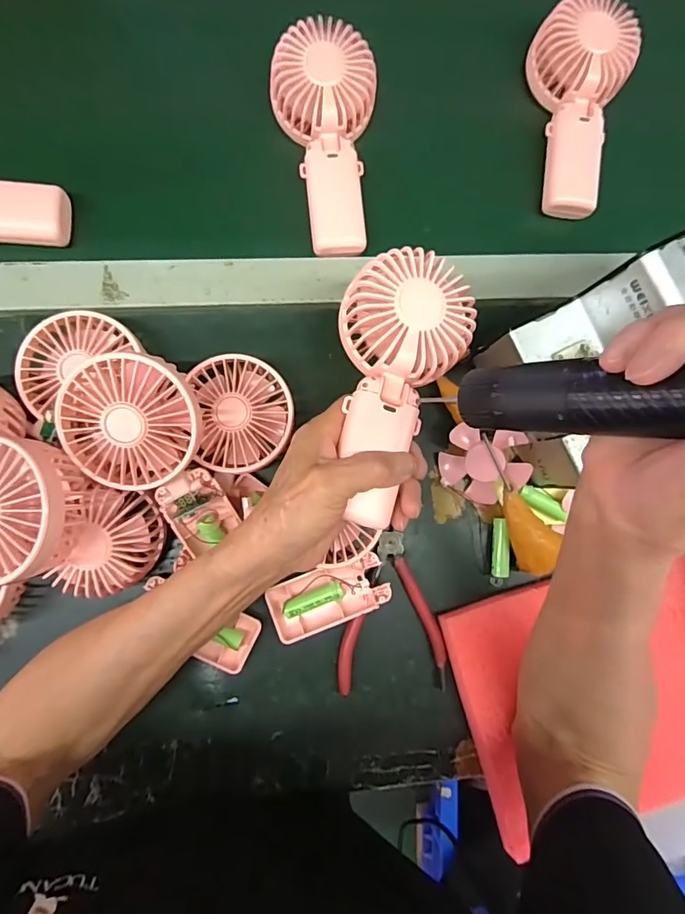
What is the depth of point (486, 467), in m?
0.386
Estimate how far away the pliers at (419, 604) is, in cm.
38.7
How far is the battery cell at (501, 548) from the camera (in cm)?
39.5
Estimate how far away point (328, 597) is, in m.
0.363
